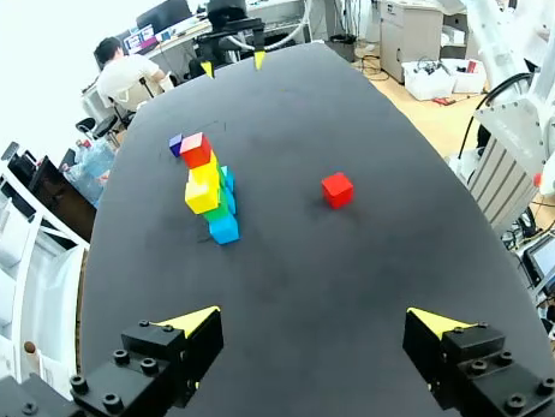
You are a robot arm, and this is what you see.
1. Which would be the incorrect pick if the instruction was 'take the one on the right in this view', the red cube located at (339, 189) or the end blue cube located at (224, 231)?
the end blue cube
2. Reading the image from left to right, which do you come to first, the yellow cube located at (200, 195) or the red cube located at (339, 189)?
the yellow cube
